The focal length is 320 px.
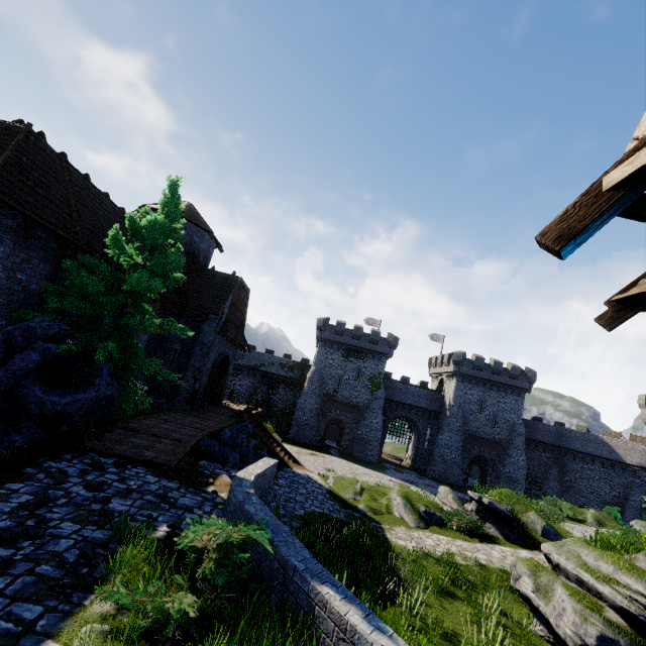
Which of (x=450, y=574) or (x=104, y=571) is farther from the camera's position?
(x=450, y=574)

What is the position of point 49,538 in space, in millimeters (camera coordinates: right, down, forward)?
(-4266, 3367, 5047)

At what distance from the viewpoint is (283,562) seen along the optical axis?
4.98 meters

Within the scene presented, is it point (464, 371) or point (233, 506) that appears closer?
point (233, 506)

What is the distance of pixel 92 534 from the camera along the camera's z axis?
5.35 m

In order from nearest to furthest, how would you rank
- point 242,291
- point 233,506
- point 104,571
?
point 104,571 → point 233,506 → point 242,291

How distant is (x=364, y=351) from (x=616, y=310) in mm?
40355

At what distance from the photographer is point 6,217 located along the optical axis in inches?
365

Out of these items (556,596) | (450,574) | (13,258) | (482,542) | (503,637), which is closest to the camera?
(503,637)

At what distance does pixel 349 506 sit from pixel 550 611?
876 cm

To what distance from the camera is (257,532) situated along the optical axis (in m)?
4.57

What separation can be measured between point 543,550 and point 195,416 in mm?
15751

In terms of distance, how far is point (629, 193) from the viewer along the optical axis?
1881mm

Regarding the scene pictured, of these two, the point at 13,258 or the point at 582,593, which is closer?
the point at 582,593

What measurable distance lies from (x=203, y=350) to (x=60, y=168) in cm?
1096

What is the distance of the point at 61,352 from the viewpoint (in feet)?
28.2

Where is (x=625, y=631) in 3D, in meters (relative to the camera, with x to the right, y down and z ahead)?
(7.07, 7.22, 7.56)

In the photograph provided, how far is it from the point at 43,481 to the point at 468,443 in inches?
1797

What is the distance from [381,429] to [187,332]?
3735 cm

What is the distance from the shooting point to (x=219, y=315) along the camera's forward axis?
19.8 m

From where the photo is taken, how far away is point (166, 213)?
1177cm

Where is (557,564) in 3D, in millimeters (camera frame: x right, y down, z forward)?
(6823, 7028, 9391)

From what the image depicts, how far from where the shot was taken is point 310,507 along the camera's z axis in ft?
47.4
